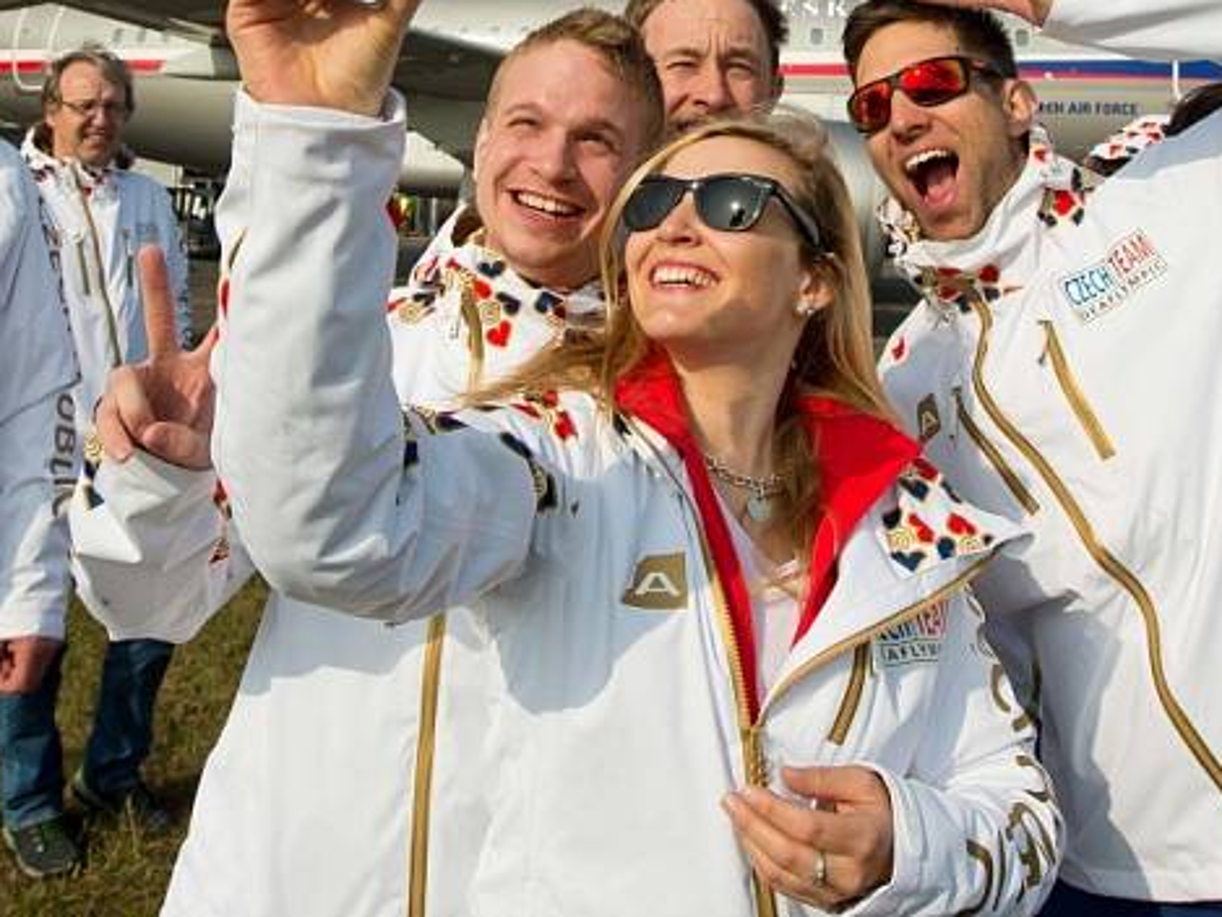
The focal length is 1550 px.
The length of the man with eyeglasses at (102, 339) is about 155 cm.
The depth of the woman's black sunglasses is 111 cm.
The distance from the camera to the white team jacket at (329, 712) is 115 cm.
